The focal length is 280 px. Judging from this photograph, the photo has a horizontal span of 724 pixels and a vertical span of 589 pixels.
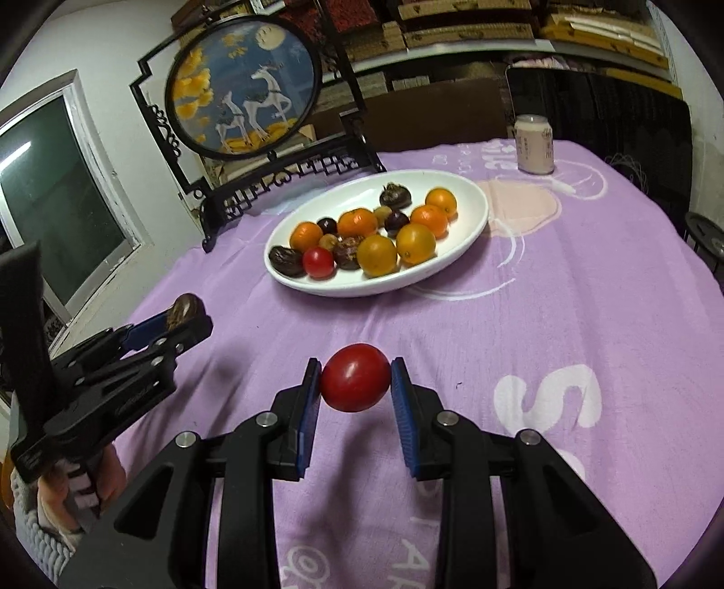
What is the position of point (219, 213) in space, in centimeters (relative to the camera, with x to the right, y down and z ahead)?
(-30.2, -18.0, 53.5)

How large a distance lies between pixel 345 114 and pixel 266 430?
1.756ft

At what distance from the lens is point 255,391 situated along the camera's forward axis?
8.09 inches

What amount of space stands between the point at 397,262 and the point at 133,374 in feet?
0.755

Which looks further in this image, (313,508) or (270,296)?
(270,296)

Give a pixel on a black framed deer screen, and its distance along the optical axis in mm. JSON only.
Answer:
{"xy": [242, 85], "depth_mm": 371}

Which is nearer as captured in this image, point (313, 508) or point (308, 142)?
point (313, 508)

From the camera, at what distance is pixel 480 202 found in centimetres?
26.2

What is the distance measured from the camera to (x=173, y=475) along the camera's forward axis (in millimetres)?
49

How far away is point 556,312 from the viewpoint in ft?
0.552

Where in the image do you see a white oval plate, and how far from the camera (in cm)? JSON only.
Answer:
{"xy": [475, 204], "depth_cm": 27.1}

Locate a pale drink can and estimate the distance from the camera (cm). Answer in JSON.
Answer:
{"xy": [535, 143], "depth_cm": 30.8}

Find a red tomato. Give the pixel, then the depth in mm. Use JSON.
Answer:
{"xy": [356, 383], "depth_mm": 108}

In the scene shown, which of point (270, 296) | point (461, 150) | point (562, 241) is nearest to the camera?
point (562, 241)

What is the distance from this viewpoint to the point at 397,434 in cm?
15.1

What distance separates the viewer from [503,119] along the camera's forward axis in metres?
0.819

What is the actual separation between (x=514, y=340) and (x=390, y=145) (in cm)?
112.2

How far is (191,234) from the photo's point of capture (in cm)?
128.4

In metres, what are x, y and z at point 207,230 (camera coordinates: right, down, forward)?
(-0.312, -0.135, 0.507)

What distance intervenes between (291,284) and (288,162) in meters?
0.366

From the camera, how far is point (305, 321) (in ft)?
0.824
